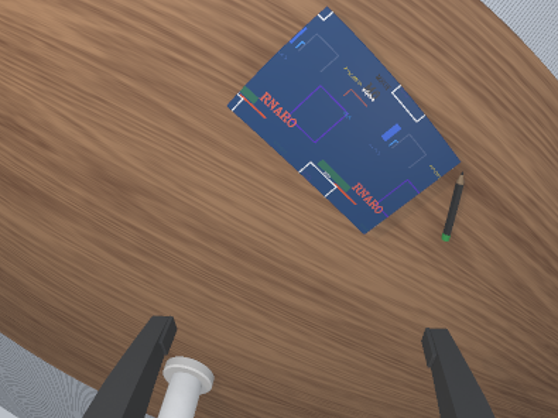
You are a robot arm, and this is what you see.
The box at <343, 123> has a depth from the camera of thirty-one centimetres.
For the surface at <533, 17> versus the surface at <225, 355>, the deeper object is the surface at <533, 17>.
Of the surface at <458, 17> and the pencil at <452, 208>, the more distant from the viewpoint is the pencil at <452, 208>.
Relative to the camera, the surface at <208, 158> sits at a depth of thirty-seven centimetres.
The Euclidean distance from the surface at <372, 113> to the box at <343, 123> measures three centimetres.
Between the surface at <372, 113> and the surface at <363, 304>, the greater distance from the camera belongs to the surface at <363, 304>.
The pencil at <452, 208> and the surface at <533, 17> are eighty-nine centimetres apart.
